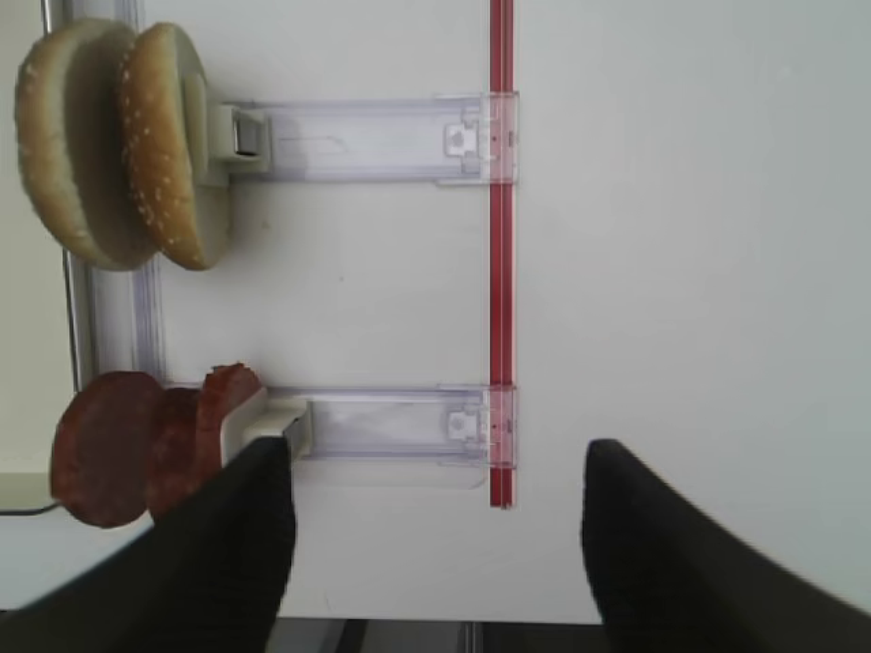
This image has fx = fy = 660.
The lateral shift required before the jaws line up with the patties @ column 143, row 441 is 116 mm to the left.
Ignoring sideways offset, the patties @ column 143, row 441 are ahead of the fingertips along the gripper's axis by 128 mm.
